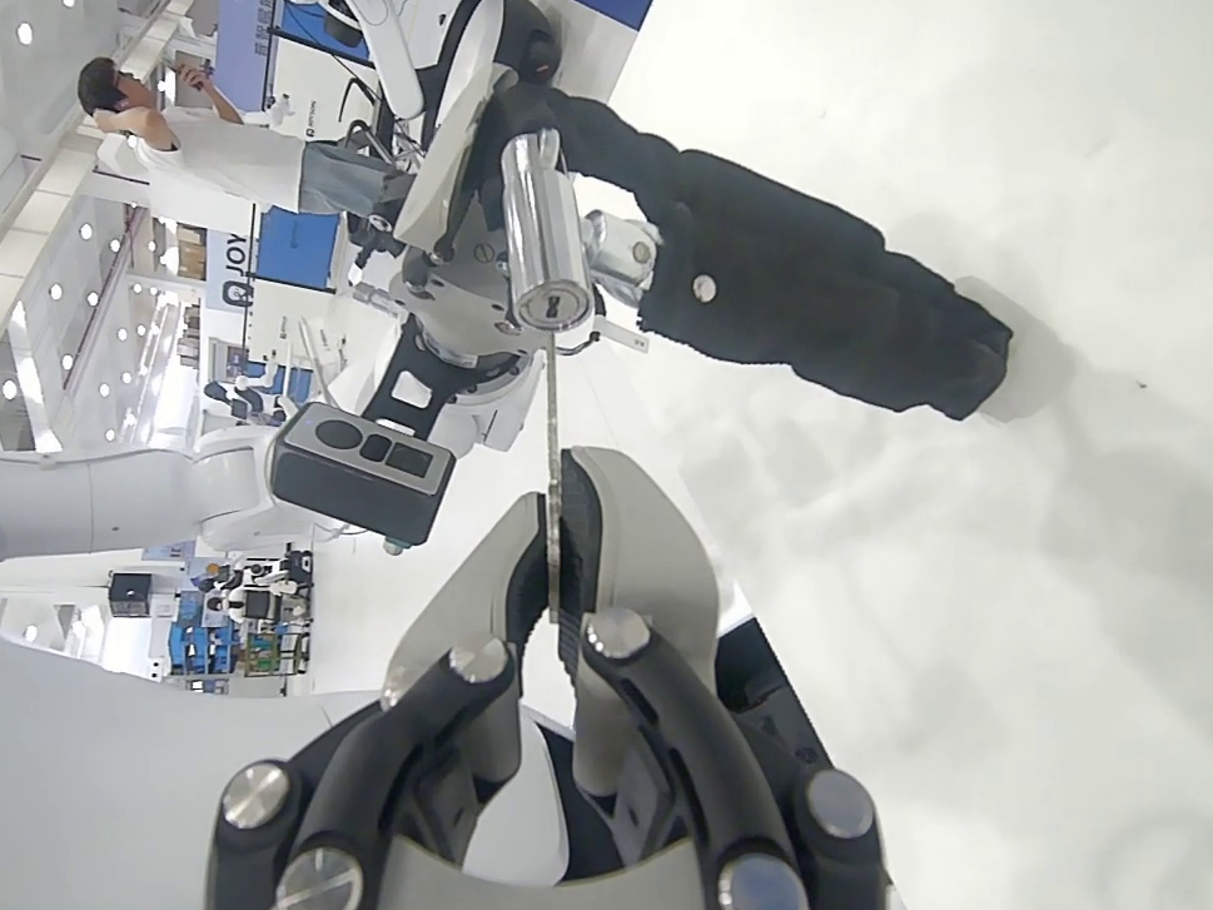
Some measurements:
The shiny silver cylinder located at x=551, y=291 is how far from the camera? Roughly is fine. 13 centimeters
